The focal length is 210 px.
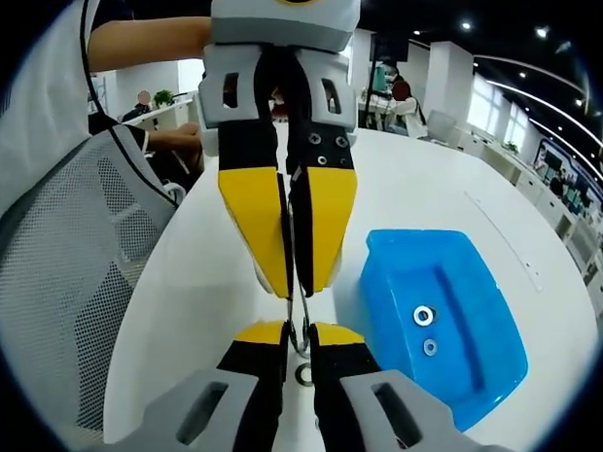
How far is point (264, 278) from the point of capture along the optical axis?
0.072 metres

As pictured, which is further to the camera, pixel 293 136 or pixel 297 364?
pixel 297 364

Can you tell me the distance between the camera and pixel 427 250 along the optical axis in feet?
0.590

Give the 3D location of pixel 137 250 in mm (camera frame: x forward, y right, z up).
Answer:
(207, -217, -31)

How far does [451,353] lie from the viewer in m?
0.119

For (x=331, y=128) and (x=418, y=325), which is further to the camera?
(x=418, y=325)

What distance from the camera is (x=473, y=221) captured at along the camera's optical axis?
0.932 feet

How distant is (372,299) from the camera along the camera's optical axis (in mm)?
157

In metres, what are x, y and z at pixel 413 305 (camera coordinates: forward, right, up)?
(0.162, 0.105, -0.074)

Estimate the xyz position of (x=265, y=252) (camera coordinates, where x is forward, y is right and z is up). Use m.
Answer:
(0.068, -0.012, -0.009)

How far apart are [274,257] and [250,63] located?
0.306 feet

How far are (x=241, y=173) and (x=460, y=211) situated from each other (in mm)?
399

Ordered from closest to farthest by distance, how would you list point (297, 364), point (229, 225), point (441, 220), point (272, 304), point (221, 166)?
point (221, 166) → point (297, 364) → point (272, 304) → point (229, 225) → point (441, 220)

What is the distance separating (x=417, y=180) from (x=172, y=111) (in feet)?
11.347

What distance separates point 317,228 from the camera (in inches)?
2.87

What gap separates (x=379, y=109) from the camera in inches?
73.37

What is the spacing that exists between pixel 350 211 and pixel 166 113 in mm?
3618

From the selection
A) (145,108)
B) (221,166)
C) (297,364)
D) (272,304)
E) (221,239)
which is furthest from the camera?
(145,108)

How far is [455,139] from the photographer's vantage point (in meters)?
2.704

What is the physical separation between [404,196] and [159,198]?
385mm

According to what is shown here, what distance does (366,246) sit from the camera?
224 millimetres

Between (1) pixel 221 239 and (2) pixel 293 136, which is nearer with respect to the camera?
(2) pixel 293 136

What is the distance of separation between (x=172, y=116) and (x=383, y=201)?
11.368 feet
